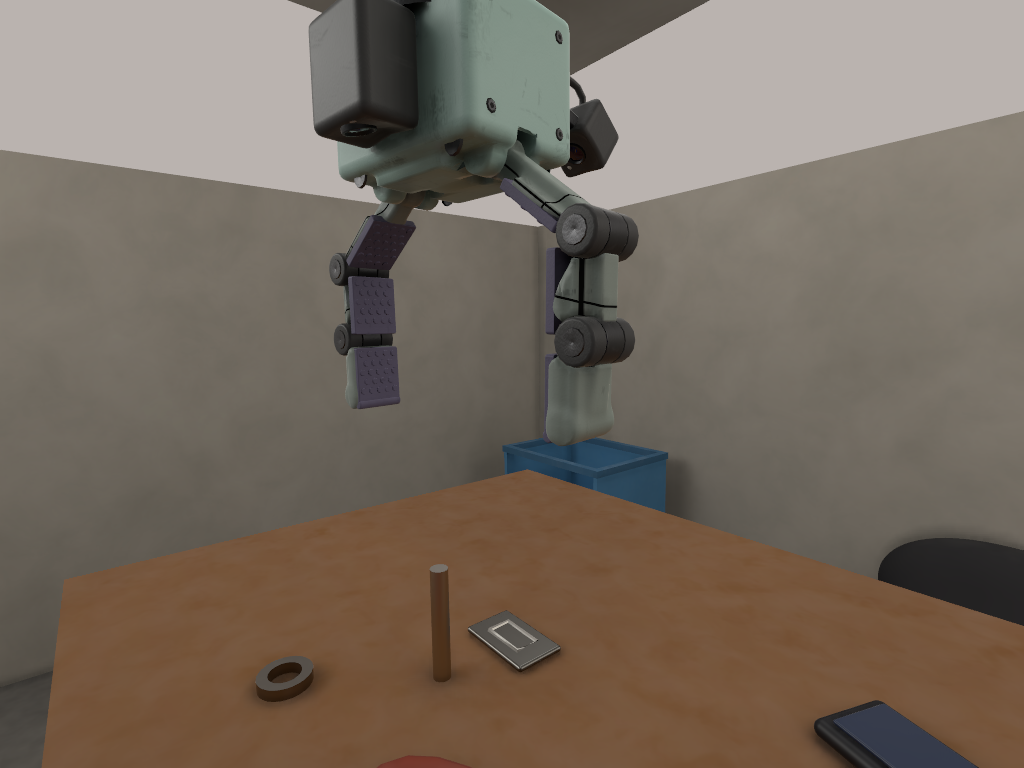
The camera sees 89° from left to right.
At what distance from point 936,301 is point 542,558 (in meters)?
1.56

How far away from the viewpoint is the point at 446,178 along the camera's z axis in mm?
186

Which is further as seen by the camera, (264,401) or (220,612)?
(264,401)

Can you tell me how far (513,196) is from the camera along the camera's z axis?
16.3 centimetres

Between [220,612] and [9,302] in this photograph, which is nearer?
[220,612]

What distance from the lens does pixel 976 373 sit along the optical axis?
1.49m

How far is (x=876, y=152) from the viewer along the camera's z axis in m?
1.63

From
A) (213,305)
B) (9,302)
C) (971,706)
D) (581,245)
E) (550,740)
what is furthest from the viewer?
(213,305)

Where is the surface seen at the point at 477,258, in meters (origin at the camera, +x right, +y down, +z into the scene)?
(-0.175, -0.635, 2.635)

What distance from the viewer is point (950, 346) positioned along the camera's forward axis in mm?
1525

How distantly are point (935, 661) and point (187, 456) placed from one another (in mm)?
2131

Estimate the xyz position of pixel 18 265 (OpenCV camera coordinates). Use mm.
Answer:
(-1508, -362, 1591)

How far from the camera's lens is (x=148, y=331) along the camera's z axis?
180.7 centimetres

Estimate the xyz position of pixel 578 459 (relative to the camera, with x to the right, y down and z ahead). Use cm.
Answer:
(32.3, 36.6, 252.7)

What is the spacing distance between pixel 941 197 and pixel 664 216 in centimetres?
95.3

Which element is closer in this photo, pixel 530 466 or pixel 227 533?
pixel 227 533

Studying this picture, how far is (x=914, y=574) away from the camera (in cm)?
153.0

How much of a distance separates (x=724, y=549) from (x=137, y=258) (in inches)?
78.76

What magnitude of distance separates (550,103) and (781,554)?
0.70m

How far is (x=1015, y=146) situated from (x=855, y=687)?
167.1 cm

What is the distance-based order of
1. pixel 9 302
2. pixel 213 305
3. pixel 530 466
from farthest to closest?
pixel 530 466, pixel 213 305, pixel 9 302

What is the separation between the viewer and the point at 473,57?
0.500 feet

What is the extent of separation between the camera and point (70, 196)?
5.425 ft
